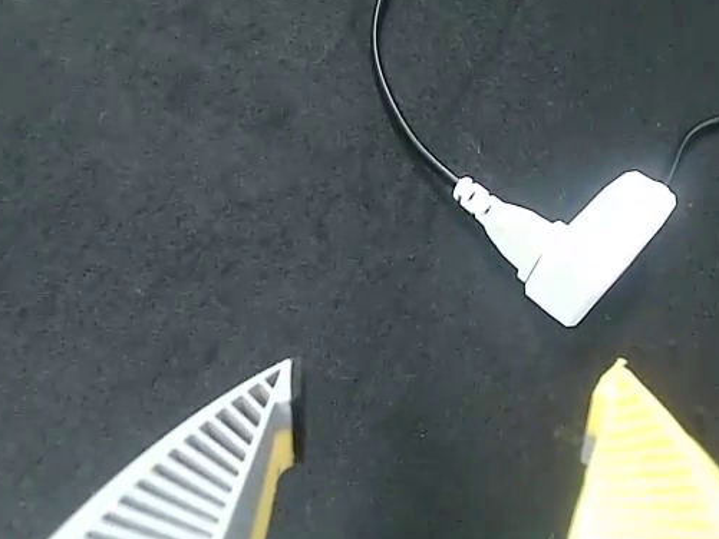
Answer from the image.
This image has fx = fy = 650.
Of pixel x=610, y=22 and pixel x=244, y=231, the more distant from the viewpoint is pixel x=610, y=22.
The direct distance between the white cabled block at x=590, y=257 and pixel x=319, y=76 works out to 12 centimetres.
Relative to the camera, pixel x=319, y=76 is deeper than the white cabled block at x=590, y=257 by 4 centimetres.
